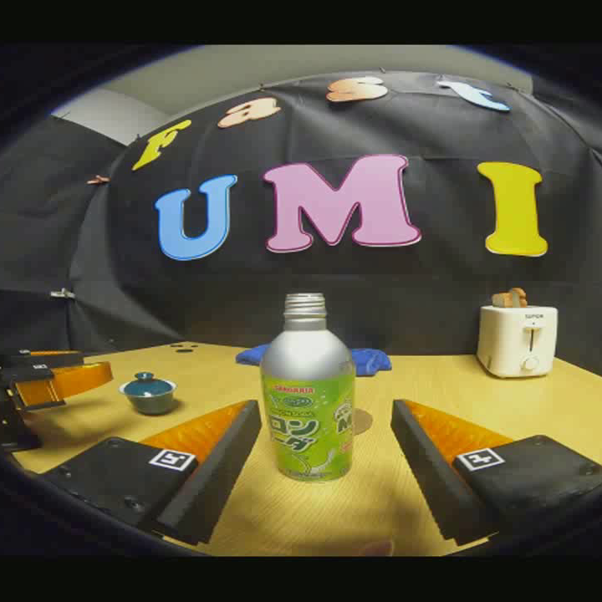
[request] Would `dist(the white toaster at pixel (516, 331)) < dist(the bottle at pixel (308, 366))` evaluate to true, with dist measured from the camera?
[reply] no
[request] If an outpainting tool extended the scene outward past the green label at pixel (308, 404), away from the white toaster at pixel (516, 331), which border would grow, left or right?
[reply] left
[request] Pushing the bottle at pixel (308, 366) away from the white toaster at pixel (516, 331): right or left, camera view?
[reply] left
